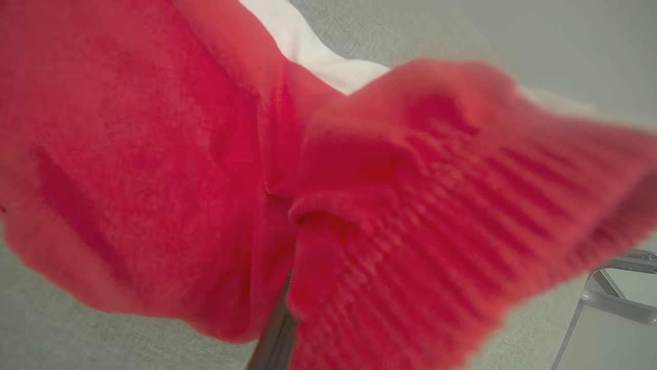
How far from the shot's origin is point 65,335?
0.348ft

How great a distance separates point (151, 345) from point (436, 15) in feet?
0.895

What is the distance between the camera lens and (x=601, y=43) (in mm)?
313

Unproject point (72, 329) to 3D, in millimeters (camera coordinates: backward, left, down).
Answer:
(-107, 114, 55)

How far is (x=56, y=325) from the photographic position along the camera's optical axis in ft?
0.343

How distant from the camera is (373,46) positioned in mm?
161

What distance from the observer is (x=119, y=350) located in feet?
0.373

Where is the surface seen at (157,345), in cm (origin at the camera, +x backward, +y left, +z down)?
(-11.7, 8.2, 6.6)

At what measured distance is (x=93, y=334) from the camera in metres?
0.110

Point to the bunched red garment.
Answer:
[154, 154]

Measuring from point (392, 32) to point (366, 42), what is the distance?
0.081 ft

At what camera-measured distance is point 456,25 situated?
7.61 inches

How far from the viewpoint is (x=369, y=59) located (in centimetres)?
15.9
